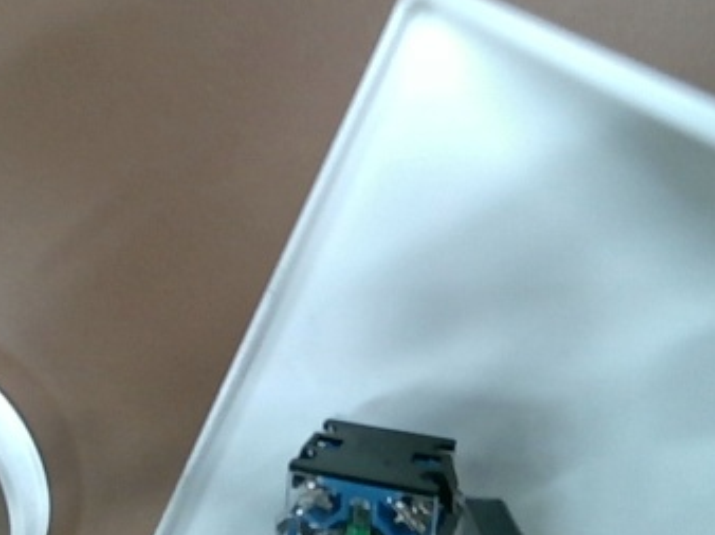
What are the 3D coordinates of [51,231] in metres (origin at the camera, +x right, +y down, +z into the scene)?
(-0.145, -0.017, 0.376)

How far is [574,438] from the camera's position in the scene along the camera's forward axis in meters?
0.228

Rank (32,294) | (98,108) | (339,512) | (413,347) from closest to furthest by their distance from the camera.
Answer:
(339,512)
(413,347)
(98,108)
(32,294)

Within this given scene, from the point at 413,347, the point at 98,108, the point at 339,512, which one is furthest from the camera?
the point at 98,108

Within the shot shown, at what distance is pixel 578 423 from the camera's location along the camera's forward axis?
226 mm

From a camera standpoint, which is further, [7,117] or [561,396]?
[7,117]

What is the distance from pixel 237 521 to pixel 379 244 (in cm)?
9.5

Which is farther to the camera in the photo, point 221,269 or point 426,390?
point 221,269

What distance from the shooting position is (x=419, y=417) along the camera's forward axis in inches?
8.89

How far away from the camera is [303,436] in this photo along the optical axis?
0.226 m

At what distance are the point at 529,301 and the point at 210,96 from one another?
185 mm

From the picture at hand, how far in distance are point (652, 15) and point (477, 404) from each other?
0.161 metres

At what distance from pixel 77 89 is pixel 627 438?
0.870 feet

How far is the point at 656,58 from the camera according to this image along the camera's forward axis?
0.297 m

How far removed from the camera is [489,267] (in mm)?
208

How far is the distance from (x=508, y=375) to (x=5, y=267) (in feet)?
0.890

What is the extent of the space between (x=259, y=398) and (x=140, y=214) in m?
0.166

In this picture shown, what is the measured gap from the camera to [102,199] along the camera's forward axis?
0.365 metres

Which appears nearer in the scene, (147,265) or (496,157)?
(496,157)

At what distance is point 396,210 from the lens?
0.665ft

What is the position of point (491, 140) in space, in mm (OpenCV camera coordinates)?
(31, -30, 193)

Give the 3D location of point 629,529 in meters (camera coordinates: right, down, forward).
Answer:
(0.074, 0.072, 0.235)

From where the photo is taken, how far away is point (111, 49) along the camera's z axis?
0.345 metres
